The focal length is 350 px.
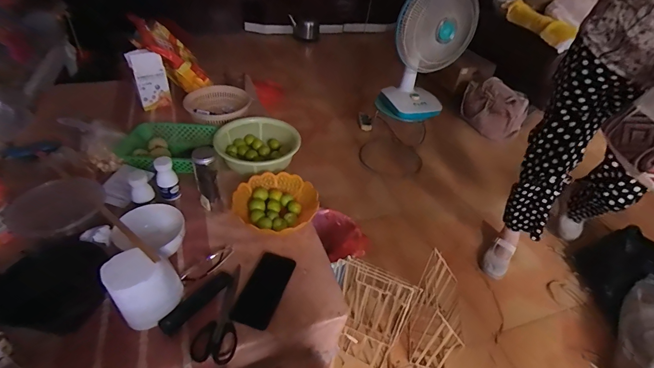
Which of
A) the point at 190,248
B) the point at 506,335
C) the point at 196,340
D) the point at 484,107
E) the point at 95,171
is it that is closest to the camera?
the point at 196,340

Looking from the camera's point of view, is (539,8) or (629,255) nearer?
(629,255)

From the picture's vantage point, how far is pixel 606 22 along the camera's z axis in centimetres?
86.7

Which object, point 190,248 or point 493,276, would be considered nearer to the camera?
point 190,248

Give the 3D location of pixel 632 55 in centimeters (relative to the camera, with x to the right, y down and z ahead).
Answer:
(73.3, -30.7, 82.8)

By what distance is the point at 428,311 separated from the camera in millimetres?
1046

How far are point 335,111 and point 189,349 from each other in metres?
1.61

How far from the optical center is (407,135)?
190.4cm

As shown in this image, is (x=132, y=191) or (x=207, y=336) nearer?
(x=207, y=336)

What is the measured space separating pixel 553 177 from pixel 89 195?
1267 millimetres

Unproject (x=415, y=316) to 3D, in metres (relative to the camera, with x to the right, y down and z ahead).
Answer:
(0.272, 0.404, 1.056)

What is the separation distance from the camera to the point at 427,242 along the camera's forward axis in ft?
4.64

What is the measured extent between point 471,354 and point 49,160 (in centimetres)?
129.5

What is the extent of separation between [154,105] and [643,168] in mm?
1348

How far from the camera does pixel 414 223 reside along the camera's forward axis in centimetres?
149.8

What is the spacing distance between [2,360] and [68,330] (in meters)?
0.09

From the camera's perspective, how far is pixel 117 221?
702mm

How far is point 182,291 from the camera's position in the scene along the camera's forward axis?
64.7 centimetres

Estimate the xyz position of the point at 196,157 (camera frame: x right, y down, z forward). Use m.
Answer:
(-0.281, -0.056, 0.742)

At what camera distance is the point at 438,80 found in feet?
6.99

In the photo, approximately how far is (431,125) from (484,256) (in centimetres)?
86.3

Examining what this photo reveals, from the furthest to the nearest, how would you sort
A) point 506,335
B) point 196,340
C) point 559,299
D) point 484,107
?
point 484,107 > point 559,299 > point 506,335 > point 196,340

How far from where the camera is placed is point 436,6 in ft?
4.03
